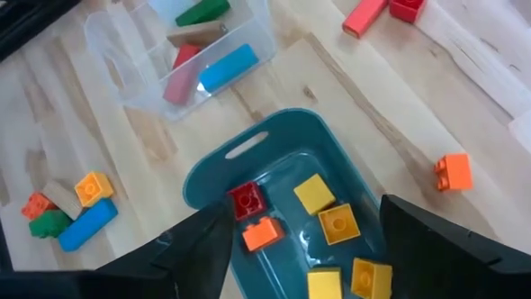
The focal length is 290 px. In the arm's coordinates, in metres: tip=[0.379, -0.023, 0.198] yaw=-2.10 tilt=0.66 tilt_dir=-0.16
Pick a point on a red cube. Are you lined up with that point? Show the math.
Red cube: pixel (245, 200)
Spot straight below the gripper: (348, 226)
Gap right in the picture ≈ -0.106 m
Gap up in the picture ≈ 0.027 m
Picture right, in the arm's axes = (cos(yaw), sin(yaw)) = (cos(-2.10), sin(-2.10)) = (-0.505, -0.863)
Picture up, in the arm's axes = (-sin(yaw), cos(yaw)) = (0.863, -0.505)
Move = gap right × picture right + gap up × picture up = -0.106 × (-0.505, -0.863) + 0.027 × (0.863, -0.505) = (0.077, 0.078) m
Target = tip + move = (0.379, -0.023) + (0.077, 0.078) = (0.456, 0.055) m
Length of the move = √(0.077² + 0.078²) = 0.110 m
Lined up (within 0.02 m)? 0.110 ≥ 0.02, so no
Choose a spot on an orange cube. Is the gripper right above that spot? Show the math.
Orange cube: pixel (263, 235)
Spot straight below the gripper: (348, 226)
Gap right in the picture ≈ -0.081 m
Gap up in the picture ≈ -0.009 m
Picture right, in the arm's axes = (cos(yaw), sin(yaw)) = (cos(-2.10), sin(-2.10)) = (-0.505, -0.863)
Picture up, in the arm's axes = (-sin(yaw), cos(yaw)) = (0.863, -0.505)
Move = gap right × picture right + gap up × picture up = -0.081 × (-0.505, -0.863) + (-0.009) × (0.863, -0.505) = (0.033, 0.074) m
Target = tip + move = (0.379, -0.023) + (0.033, 0.074) = (0.412, 0.051) m
Length of the move = √(0.033² + 0.074²) = 0.081 m
Lined up (within 0.02 m)? 0.081 ≥ 0.02, so no
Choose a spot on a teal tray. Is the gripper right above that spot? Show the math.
Teal tray: pixel (211, 184)
Spot straight below the gripper: (348, 226)
Gap right in the picture ≈ -0.129 m
Gap up in the picture ≈ 0.040 m
Picture right, in the arm's axes = (cos(yaw), sin(yaw)) = (cos(-2.10), sin(-2.10)) = (-0.505, -0.863)
Picture up, in the arm's axes = (-sin(yaw), cos(yaw)) = (0.863, -0.505)
Move = gap right × picture right + gap up × picture up = -0.129 × (-0.505, -0.863) + 0.040 × (0.863, -0.505) = (0.100, 0.091) m
Target = tip + move = (0.379, -0.023) + (0.100, 0.091) = (0.479, 0.068) m
Length of the move = √(0.100² + 0.091²) = 0.135 m
Lined up (within 0.02 m)? 0.135 ≥ 0.02, so no
